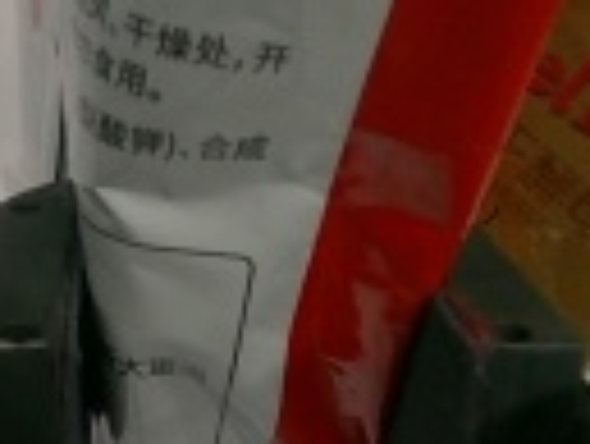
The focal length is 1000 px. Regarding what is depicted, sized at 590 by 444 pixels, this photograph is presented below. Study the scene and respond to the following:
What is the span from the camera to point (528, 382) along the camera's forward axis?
0.263ft

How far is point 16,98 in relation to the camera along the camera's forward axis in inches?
8.57

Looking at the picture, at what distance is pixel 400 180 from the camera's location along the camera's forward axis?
7.7 centimetres

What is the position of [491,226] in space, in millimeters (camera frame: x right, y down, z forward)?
(36, 1, 196)

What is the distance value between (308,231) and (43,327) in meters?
0.022

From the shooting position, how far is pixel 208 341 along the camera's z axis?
0.264 feet

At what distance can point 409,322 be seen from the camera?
85 millimetres

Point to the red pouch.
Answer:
[299,75]

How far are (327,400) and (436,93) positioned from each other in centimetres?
2.8

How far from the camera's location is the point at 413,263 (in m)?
0.082

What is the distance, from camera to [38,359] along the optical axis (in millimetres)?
74

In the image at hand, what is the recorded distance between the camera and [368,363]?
0.281 ft

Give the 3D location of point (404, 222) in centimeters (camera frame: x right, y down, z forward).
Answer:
(0.8, 0.0, 7.9)
